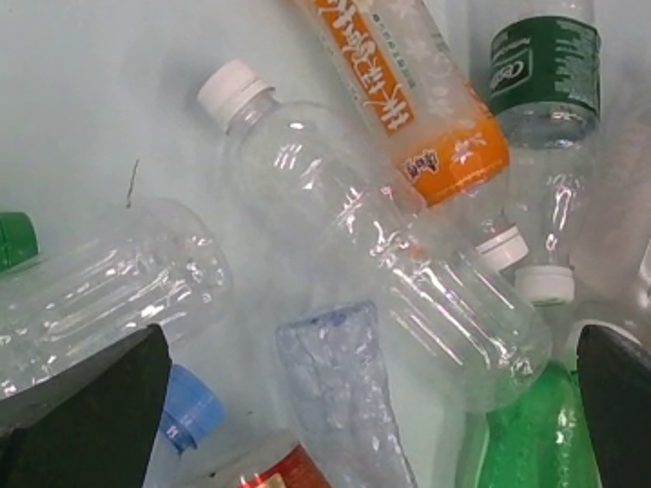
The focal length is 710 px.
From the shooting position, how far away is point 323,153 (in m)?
0.335

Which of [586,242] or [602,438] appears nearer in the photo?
[602,438]

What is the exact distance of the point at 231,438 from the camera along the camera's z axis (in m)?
0.333

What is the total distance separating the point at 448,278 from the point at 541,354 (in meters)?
0.061

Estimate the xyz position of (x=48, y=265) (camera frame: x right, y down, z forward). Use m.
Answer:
(-0.113, 0.009, 0.297)

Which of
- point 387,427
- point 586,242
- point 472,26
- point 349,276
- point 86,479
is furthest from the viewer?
point 472,26

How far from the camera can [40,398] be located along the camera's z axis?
110 mm

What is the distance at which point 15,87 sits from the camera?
0.338 metres

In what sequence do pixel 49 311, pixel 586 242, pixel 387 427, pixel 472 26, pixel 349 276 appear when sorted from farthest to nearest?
pixel 472 26 → pixel 586 242 → pixel 349 276 → pixel 387 427 → pixel 49 311

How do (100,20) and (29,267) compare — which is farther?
(100,20)

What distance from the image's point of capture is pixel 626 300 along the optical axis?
369mm

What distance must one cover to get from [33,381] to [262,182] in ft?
0.440

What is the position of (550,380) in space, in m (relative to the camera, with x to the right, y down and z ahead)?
(0.115, 0.069, 0.352)

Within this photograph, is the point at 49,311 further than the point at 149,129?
No

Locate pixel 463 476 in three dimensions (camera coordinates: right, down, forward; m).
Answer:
(0.072, 0.122, 0.365)

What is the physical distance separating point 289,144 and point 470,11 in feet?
0.623

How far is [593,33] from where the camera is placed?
39.9 centimetres

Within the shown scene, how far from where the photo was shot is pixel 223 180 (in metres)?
0.364

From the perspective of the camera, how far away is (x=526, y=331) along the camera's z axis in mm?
347

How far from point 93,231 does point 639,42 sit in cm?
40.5

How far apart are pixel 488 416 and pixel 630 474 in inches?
10.35

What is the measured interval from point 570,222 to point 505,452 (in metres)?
0.129

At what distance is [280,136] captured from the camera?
33.8 centimetres
